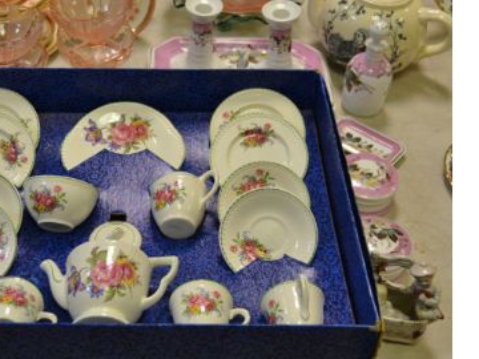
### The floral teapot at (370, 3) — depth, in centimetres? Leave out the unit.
167.4

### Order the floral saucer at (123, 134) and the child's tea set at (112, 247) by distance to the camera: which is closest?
child's tea set

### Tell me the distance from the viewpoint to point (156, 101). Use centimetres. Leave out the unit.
157.7

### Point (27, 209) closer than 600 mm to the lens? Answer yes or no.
no

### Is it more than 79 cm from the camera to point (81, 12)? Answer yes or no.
yes

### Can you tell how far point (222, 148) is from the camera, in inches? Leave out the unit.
59.7

